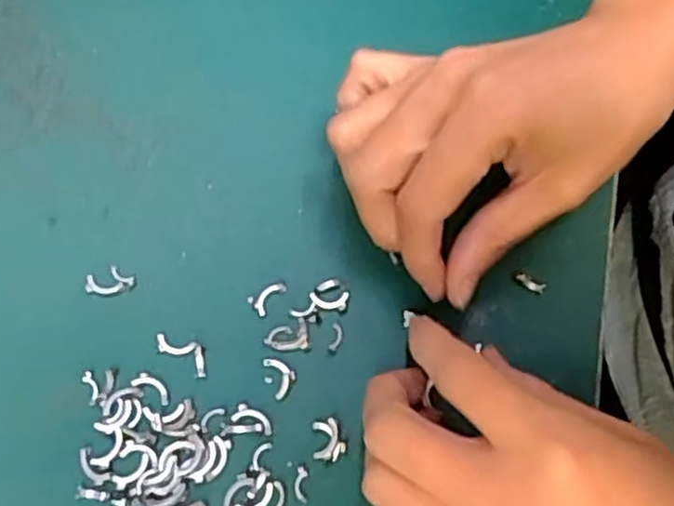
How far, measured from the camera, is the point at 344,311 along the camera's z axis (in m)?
0.268

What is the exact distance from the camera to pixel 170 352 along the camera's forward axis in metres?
0.260

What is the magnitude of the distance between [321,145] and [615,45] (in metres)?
0.117

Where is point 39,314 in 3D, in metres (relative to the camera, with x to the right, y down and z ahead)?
(-0.107, 0.022, 0.265)

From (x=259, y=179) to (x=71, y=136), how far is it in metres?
0.078

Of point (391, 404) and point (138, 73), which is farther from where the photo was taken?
point (138, 73)

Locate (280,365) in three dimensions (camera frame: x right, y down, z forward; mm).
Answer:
(-20, 40, 260)

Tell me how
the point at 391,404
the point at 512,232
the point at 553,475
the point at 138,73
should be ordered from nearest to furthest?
the point at 553,475 < the point at 391,404 < the point at 512,232 < the point at 138,73

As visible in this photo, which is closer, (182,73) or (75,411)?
(75,411)

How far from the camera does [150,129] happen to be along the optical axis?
299 millimetres

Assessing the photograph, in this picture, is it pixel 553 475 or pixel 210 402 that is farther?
pixel 210 402

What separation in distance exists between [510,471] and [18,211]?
0.665ft

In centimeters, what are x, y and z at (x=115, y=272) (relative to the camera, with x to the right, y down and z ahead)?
(-8.1, 0.7, 27.0)

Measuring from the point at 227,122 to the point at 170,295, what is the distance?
0.077 metres

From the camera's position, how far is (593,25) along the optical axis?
0.792 ft

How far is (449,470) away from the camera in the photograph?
0.663 feet

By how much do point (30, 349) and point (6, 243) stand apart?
0.143 feet

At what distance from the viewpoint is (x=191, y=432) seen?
24.9cm

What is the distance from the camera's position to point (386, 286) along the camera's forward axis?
274 mm

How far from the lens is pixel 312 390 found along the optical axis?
0.257 m

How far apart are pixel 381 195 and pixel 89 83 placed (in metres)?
0.142

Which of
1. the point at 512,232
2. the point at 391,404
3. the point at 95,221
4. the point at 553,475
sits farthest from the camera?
the point at 95,221

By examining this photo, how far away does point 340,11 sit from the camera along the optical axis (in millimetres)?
327
